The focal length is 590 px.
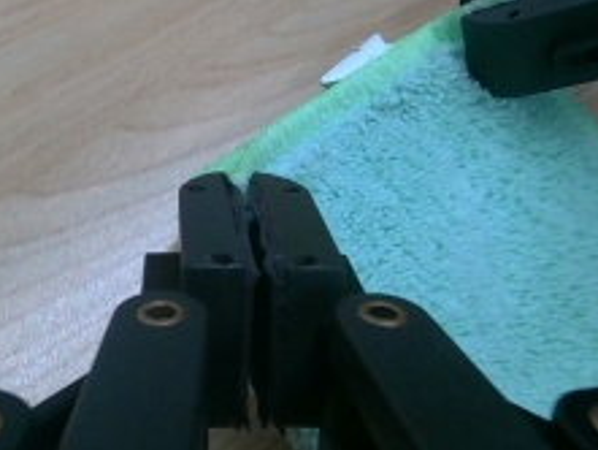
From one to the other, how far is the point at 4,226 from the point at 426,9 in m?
0.142

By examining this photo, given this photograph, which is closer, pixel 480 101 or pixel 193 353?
pixel 193 353

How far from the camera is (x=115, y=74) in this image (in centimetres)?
14.5

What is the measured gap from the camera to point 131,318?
0.233ft

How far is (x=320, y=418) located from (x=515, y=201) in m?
0.067

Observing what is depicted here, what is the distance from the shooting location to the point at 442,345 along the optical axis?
7.0 centimetres

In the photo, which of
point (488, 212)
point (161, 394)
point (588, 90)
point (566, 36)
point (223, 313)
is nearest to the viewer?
point (161, 394)

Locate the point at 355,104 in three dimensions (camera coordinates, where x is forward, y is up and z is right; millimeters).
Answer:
(136, 27, 12)

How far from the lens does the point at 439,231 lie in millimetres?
129

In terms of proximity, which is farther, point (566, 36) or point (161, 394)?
point (566, 36)

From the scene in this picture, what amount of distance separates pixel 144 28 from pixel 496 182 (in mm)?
96

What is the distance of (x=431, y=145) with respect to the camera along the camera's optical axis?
14.1 cm

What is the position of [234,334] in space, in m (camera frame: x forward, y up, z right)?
(0.082, -0.015, -0.009)

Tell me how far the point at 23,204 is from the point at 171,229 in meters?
0.033

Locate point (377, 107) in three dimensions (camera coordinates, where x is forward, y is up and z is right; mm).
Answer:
(139, 27, 17)

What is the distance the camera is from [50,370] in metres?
0.109

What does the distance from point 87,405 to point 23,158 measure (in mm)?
88

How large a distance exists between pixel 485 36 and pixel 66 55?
0.101 meters

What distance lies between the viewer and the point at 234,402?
0.269 feet

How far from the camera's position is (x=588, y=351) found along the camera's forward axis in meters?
0.121

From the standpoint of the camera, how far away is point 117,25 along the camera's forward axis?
0.497 feet

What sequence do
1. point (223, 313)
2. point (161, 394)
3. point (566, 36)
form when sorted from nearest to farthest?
point (161, 394)
point (223, 313)
point (566, 36)

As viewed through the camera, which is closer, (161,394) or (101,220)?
(161,394)
